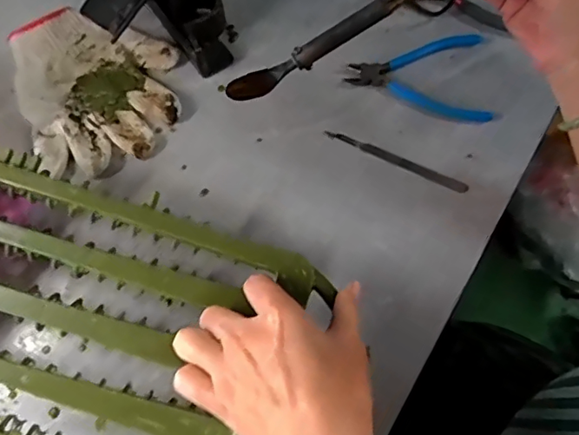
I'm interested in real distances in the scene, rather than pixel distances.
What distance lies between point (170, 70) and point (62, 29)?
11.6 cm

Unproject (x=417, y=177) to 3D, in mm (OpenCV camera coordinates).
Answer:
(120, -37, 461)

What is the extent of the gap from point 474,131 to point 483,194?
0.227ft

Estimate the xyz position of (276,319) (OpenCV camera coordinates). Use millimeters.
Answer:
(-7, 61, 311)

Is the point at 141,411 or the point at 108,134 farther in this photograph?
the point at 108,134

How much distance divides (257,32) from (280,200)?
0.645 ft

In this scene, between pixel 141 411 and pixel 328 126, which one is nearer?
pixel 141 411

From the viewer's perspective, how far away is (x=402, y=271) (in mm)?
434

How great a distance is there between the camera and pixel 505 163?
455 mm

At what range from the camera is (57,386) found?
35.6 cm

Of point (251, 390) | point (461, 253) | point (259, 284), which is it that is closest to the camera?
point (251, 390)

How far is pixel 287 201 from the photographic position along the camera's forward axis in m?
0.465

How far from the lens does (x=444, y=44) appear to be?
51.4cm

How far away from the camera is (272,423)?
0.924ft

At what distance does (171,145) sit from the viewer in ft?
1.595

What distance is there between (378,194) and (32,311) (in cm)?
28.0

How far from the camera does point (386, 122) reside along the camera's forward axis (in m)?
0.492

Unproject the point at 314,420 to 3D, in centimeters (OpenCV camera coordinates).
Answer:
(1.4, 10.4, 27.0)

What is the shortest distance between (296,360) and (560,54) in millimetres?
287

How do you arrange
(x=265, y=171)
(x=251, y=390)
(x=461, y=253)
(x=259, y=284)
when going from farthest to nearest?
(x=265, y=171) → (x=461, y=253) → (x=259, y=284) → (x=251, y=390)

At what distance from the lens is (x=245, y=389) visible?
0.301 meters

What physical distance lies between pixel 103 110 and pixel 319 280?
28.1 cm
